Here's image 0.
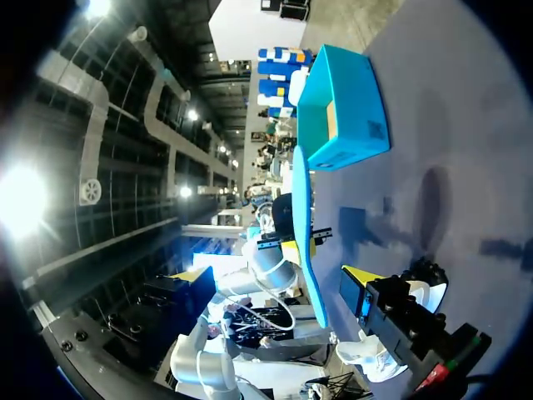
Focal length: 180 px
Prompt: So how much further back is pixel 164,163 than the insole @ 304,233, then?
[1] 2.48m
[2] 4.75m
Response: [2] 4.75m

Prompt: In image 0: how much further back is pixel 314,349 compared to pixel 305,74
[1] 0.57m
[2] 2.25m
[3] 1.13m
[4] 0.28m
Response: [1] 0.57m

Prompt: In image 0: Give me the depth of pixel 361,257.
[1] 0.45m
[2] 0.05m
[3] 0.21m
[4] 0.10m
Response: [1] 0.45m

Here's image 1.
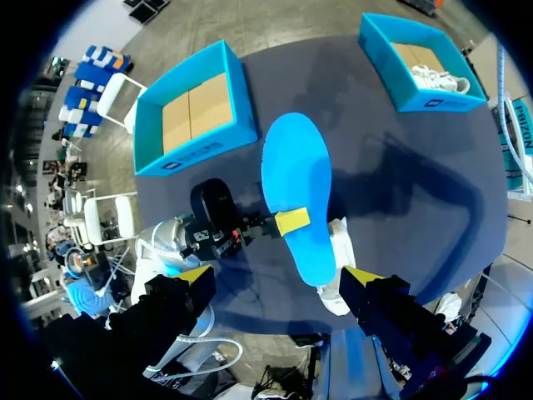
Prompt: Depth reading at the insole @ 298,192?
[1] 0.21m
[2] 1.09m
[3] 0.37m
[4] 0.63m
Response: [1] 0.21m

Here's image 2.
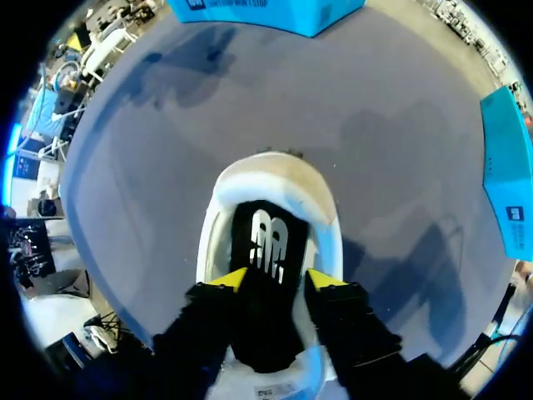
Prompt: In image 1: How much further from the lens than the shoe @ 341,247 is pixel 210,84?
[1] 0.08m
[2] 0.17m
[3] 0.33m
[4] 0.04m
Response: [1] 0.08m

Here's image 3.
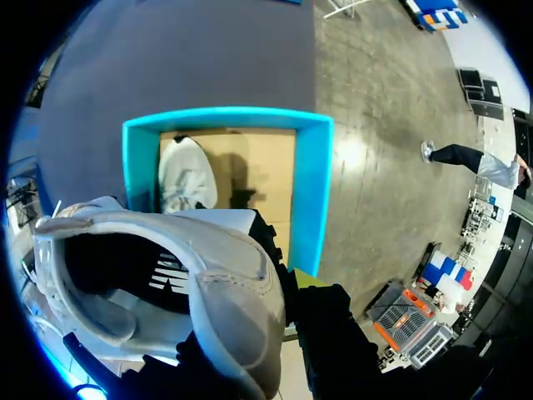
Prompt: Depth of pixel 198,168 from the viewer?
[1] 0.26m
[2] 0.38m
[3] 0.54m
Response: [1] 0.26m

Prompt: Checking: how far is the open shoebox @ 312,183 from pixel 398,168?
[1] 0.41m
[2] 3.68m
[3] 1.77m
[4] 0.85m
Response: [3] 1.77m

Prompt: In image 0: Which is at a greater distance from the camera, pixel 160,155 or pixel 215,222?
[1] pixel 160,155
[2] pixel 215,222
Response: [2] pixel 215,222

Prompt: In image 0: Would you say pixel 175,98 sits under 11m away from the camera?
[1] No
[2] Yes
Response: [2] Yes

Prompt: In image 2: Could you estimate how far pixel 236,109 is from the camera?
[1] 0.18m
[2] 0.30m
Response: [1] 0.18m

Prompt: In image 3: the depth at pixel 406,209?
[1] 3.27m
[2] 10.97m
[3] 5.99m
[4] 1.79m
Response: [4] 1.79m

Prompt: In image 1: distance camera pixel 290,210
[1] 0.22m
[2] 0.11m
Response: [1] 0.22m

